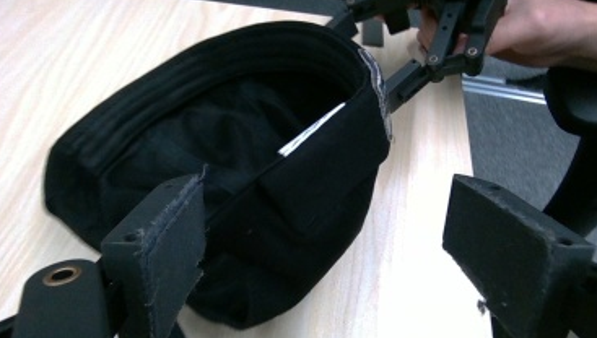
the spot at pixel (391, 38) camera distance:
35cm.
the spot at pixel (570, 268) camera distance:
7cm.
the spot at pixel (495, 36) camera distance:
26cm.
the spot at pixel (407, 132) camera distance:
29cm.
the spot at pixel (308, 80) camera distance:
22cm.
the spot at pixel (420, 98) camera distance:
31cm.
